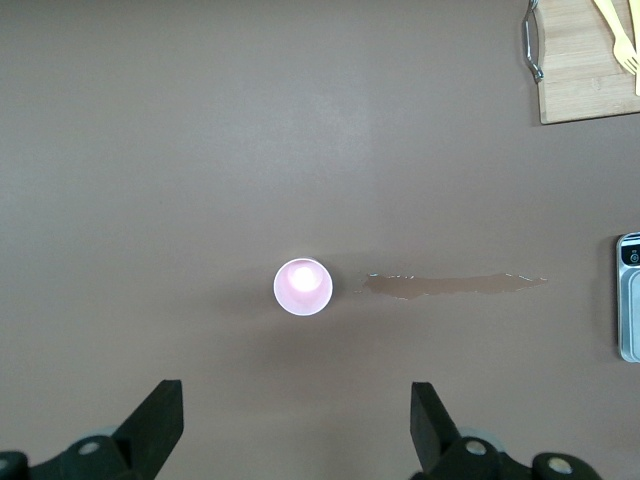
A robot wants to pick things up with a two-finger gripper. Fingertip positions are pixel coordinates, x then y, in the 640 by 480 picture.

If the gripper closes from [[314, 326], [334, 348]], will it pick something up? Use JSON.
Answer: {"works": false, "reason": "misses"}

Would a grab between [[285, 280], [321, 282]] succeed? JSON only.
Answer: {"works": false, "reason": "too_narrow"}

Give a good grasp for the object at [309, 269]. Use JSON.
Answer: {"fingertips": [[273, 278], [333, 285]]}

